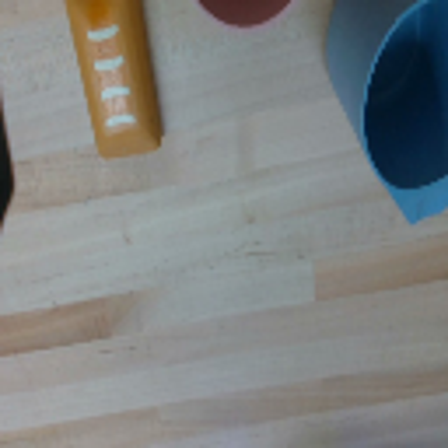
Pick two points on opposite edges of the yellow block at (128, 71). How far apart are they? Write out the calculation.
Physical size: about 4.7 cm
Opposite edges: (84, 81), (153, 67)
Size in pixels = sqrt((153 - 84)^2 + (81 - 67)^2) = 70 px
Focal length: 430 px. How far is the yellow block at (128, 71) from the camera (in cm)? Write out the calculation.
Depth = focal length * physical size / size in pixels = 430 * 4.7 / 70 = 28.9 cm
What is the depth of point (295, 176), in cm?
35.3
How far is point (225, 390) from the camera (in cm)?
42.5
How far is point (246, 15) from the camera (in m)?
0.263
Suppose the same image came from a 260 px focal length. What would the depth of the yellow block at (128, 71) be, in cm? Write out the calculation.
Depth = focal length * physical size / size in pixels = 260 * 4.7 / 70 = 17.5 cm
